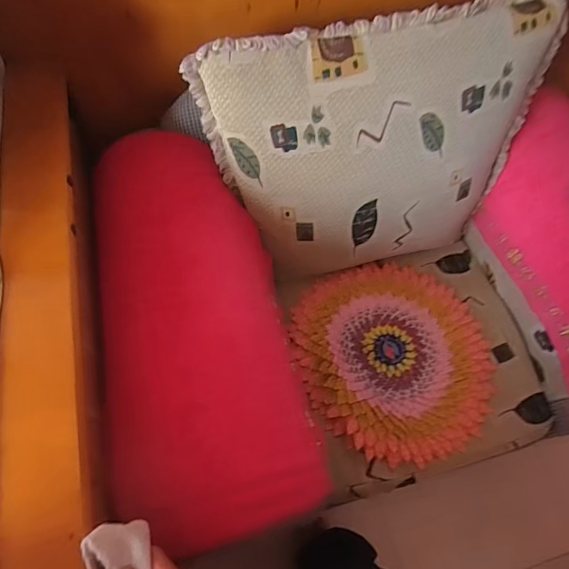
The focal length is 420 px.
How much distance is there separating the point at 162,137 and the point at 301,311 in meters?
0.448

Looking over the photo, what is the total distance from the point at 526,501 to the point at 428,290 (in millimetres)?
733

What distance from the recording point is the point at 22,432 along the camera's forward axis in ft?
1.480

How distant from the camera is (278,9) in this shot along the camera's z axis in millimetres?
730

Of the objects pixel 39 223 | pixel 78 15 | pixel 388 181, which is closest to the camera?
pixel 39 223

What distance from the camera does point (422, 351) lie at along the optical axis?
2.929 feet

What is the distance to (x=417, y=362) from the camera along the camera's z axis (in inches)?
34.65

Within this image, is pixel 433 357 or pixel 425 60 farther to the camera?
pixel 433 357

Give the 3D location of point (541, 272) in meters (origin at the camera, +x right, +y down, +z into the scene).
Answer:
(0.519, -0.024, 0.854)

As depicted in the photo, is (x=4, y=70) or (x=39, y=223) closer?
(x=39, y=223)

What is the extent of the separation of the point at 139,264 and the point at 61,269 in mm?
138

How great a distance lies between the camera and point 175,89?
78.3 centimetres

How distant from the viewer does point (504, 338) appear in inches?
35.82

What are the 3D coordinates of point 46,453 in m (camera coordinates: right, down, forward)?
(-0.252, 0.179, 0.443)

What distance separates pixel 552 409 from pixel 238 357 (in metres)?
0.654

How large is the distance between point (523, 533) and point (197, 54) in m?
1.429

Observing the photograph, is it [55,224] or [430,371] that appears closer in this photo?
[55,224]

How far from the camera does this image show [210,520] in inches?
22.91

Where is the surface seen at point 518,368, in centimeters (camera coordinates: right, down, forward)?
(48.9, 17.6, 88.7)

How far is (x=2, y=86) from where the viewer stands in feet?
2.139

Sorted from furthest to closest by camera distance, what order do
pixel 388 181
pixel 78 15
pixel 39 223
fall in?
pixel 388 181
pixel 78 15
pixel 39 223

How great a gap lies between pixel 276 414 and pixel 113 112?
0.622m

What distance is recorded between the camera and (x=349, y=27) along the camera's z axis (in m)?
0.676
